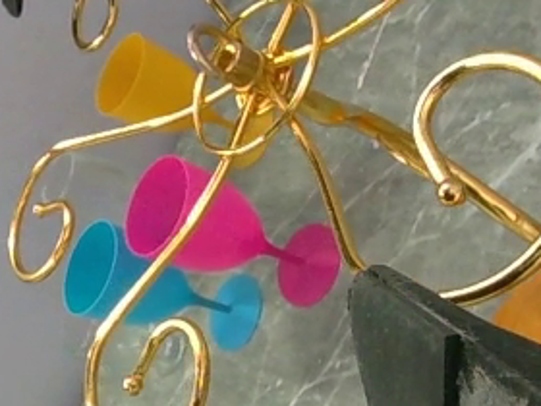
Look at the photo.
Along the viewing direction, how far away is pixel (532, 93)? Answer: 56.8 cm.
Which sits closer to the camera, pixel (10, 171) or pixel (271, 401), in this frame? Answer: Pixel (271, 401).
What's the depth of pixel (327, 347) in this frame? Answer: 63.5 cm.
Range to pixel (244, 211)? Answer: 60.4 cm.
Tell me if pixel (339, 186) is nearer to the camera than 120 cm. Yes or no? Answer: Yes.
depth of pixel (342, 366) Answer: 61.6 cm.
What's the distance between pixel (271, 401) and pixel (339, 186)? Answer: 19.5 cm.
